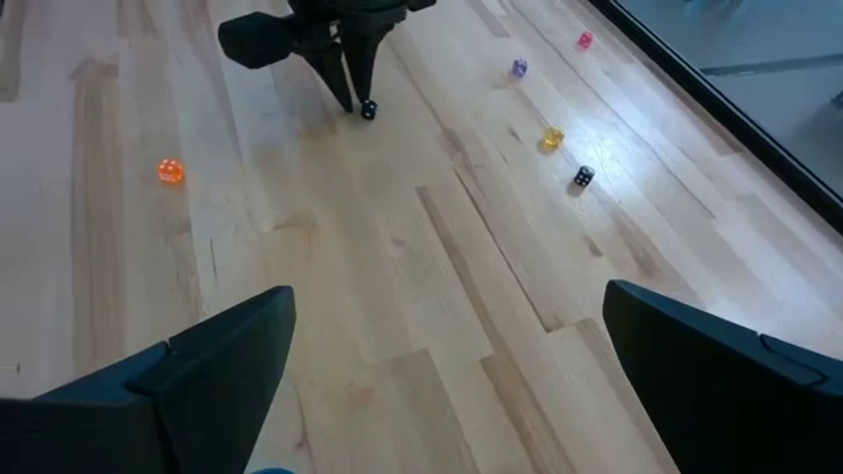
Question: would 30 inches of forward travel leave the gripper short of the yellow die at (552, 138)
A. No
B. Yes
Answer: A

